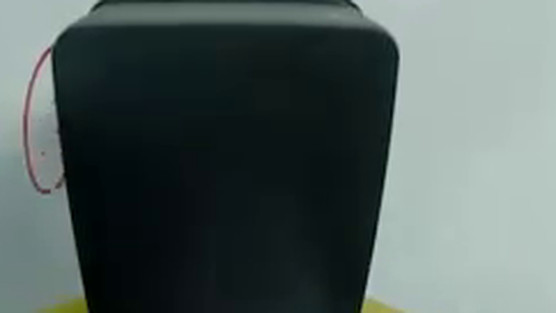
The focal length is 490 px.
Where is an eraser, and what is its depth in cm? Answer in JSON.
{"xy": [228, 233], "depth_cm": 7.3}
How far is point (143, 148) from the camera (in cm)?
6.9
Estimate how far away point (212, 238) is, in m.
0.073
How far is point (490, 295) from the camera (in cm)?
17.1
